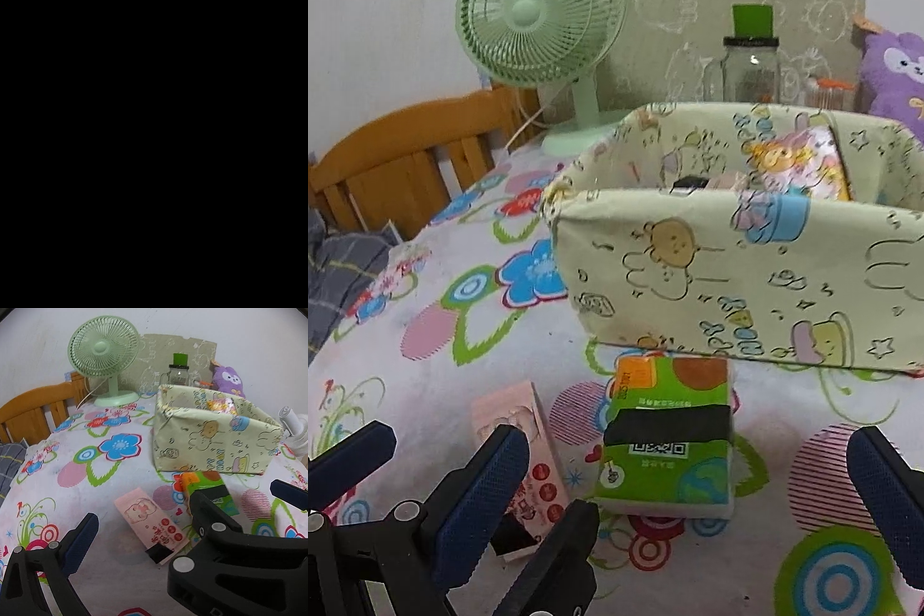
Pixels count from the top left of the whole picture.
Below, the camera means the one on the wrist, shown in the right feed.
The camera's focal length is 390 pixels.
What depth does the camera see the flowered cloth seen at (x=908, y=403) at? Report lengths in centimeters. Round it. 15 centimeters
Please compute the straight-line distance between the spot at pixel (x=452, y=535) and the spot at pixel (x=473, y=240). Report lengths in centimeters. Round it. 34 centimeters
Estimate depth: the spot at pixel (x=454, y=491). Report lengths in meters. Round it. 0.08 meters
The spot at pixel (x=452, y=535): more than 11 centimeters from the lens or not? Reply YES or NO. NO
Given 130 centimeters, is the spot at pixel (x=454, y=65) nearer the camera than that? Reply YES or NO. YES
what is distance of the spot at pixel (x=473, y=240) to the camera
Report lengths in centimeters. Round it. 37 centimeters
